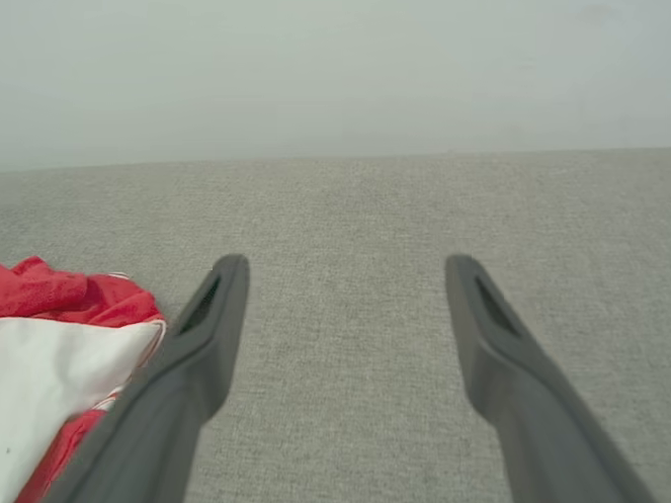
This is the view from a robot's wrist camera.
Please determine whether point (145, 141) is closer to the camera than point (516, 186). Reply YES or NO.
Answer:
NO
Point (164, 407) is how far from the camera (cm)?
Answer:
7.2 centimeters
How do point (485, 158) and point (557, 47) compare, which is closer to the camera?
Answer:
Point (485, 158)
how far away is point (621, 422) from the camera in this shot
Give it in cm.
Answer:
21.6 centimeters
I need the actual distance from point (145, 141) to point (367, 75), not the on-screen one. Give it in cm.
Answer:
31.3 centimeters
depth from camera for point (367, 75)
Give it in cm.
Answer:
56.4 centimeters
Any idea how far point (557, 47) is from point (164, 407) (cm)?
Answer:
56.7 centimeters
